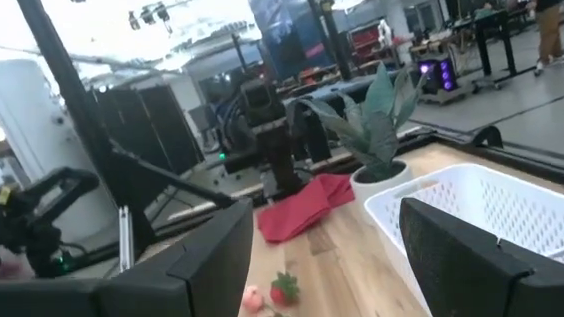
So how far away from us is the surface at (x=65, y=8) in this picture, in millimeters? Use a full sentence.
Seen from the camera, the surface at (x=65, y=8) lies at a depth of 4025 millimetres.

From the camera, how far is the surface at (x=85, y=228), in millimeters? Use a full sentence.
The depth of the surface at (x=85, y=228) is 4005 millimetres.

What's the range from the camera to the surface at (x=295, y=107), in millimeters? Use a full sentence.
The estimated depth of the surface at (x=295, y=107) from the camera is 569 millimetres.

Guess how far the surface at (x=175, y=26) is from the lens. (in millimeters) Use a full sentence.
The photo places the surface at (x=175, y=26) at a depth of 4301 millimetres.

For the surface at (x=196, y=238) and the surface at (x=287, y=305), which is farther from the camera? Use a full sentence.
Seen from the camera, of the surface at (x=196, y=238) and the surface at (x=287, y=305) the further one is the surface at (x=287, y=305).

Estimate how far from the lens the surface at (x=370, y=230) is. (in millimeters) Use a full sentence.
Looking through the camera, the surface at (x=370, y=230) is about 499 millimetres away.

